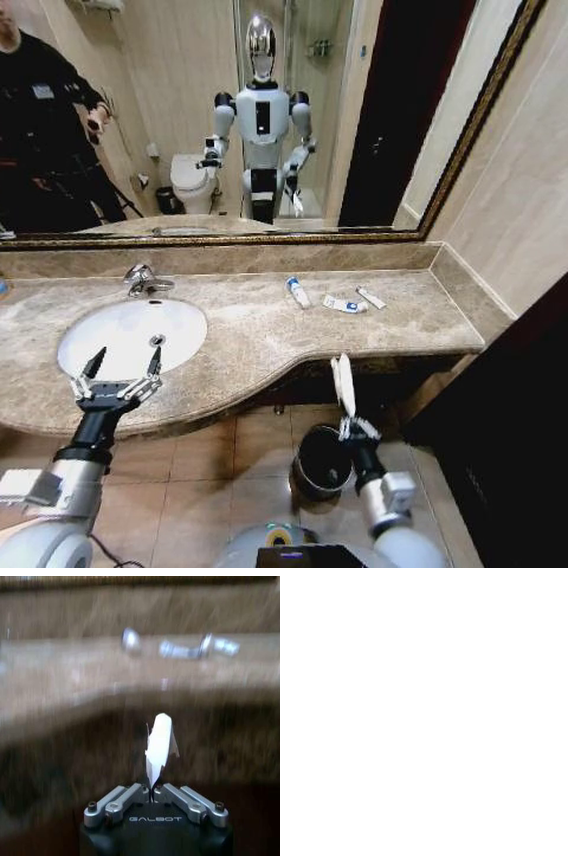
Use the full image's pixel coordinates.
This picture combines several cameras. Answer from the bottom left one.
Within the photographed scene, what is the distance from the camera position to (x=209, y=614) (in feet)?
2.197

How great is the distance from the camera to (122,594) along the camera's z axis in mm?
655

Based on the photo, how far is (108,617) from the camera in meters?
0.681

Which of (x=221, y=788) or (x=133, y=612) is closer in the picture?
(x=221, y=788)

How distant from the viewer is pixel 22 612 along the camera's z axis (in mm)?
675

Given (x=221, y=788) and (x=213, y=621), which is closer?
(x=221, y=788)

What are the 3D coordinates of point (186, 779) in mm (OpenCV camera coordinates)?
(97, 100, 396)

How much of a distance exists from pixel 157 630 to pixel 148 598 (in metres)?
0.088

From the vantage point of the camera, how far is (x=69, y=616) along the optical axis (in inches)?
26.88

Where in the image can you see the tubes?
(185, 649)

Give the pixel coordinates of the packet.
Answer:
(159, 745)

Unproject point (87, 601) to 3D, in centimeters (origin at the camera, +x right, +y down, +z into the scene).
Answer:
(-18.4, -29.9, 66.3)

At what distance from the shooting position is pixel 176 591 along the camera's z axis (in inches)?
25.59

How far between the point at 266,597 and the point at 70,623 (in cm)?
68.6

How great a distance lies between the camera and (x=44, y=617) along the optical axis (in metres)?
0.683

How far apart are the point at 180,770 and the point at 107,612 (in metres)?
0.499

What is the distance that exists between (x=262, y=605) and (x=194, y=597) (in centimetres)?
23.2

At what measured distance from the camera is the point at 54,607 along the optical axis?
0.671 m

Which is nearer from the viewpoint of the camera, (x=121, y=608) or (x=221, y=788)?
(x=221, y=788)
